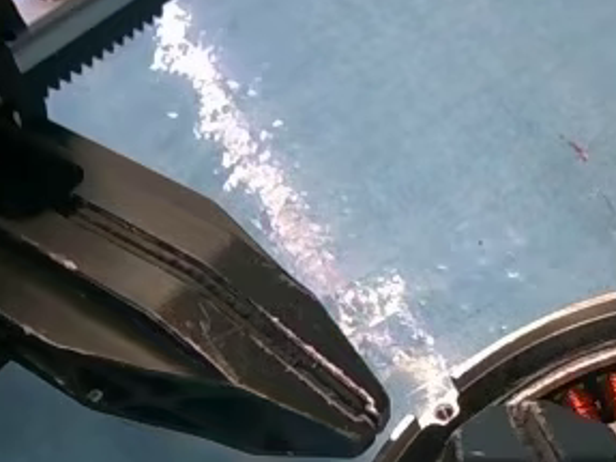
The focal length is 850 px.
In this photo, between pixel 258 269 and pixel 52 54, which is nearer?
pixel 258 269

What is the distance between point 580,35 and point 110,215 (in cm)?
15.4

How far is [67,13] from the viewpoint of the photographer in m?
0.154

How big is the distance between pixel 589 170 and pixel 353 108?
7.6cm

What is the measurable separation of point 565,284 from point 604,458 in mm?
101

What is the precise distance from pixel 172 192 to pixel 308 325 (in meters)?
0.033

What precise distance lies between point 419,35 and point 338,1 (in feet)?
0.137

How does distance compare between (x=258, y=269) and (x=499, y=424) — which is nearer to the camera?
(x=499, y=424)

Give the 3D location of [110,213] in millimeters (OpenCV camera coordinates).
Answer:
(-29, -2, 133)

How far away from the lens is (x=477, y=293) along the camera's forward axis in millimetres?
184

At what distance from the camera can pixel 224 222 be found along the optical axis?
13.5cm

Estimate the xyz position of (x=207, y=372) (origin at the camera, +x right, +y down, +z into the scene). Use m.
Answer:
(-0.014, 0.019, 0.117)

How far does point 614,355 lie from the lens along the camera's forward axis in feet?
0.404

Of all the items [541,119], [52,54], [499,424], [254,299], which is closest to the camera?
[499,424]

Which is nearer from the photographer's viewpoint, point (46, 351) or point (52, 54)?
point (46, 351)

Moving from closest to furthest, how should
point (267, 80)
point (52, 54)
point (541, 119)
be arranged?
1. point (52, 54)
2. point (541, 119)
3. point (267, 80)

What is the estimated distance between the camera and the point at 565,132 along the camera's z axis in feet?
0.687

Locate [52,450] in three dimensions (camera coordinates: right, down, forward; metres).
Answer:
(-0.058, 0.050, 0.199)

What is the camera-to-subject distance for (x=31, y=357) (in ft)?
0.430

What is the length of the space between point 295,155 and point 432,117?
4.0 cm

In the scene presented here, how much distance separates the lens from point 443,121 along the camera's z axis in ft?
0.754

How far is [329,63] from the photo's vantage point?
26.9 centimetres

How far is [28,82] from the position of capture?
151 millimetres
